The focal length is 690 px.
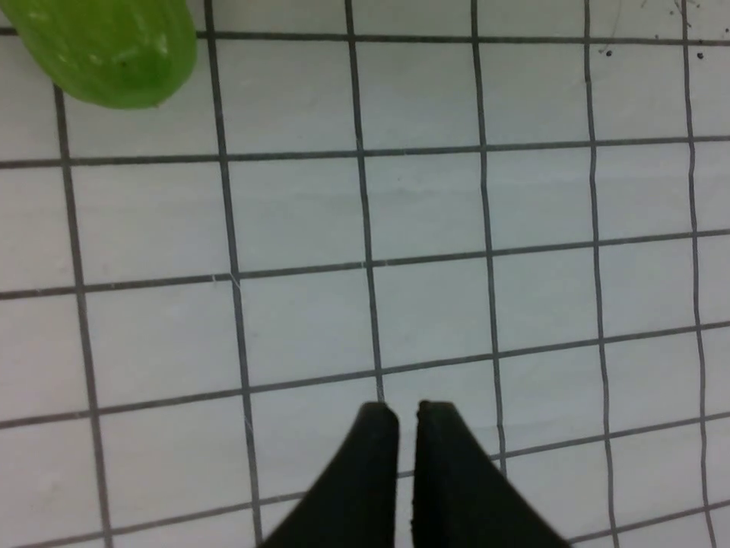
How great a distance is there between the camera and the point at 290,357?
237 mm

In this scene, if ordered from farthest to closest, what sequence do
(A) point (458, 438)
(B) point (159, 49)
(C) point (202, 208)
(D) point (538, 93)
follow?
(D) point (538, 93) → (C) point (202, 208) → (B) point (159, 49) → (A) point (458, 438)

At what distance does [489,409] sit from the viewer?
0.850 feet

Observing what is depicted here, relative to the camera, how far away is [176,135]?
0.224 metres

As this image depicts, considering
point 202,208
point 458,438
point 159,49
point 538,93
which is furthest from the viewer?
point 538,93

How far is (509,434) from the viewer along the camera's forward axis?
26.2 cm

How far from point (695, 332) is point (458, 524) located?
9.76 inches

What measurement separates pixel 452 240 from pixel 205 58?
0.345 feet

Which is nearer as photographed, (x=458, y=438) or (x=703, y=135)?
(x=458, y=438)

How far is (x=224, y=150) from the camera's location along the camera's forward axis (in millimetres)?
229

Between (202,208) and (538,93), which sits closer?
(202,208)

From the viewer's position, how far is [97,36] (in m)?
0.181

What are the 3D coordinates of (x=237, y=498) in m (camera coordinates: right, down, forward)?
(-0.043, 0.076, 0.233)

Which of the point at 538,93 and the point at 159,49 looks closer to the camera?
the point at 159,49

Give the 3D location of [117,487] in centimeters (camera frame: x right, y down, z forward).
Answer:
(-7.9, 6.8, 22.2)

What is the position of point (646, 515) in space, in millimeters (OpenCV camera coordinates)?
(117, 101, 281)

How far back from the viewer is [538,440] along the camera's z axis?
0.266m

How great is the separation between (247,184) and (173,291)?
1.68 inches

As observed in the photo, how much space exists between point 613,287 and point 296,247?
0.130m

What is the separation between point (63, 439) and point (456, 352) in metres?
0.135

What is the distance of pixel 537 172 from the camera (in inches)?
10.34

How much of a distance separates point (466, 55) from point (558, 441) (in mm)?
152

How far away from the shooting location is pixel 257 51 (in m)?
0.231
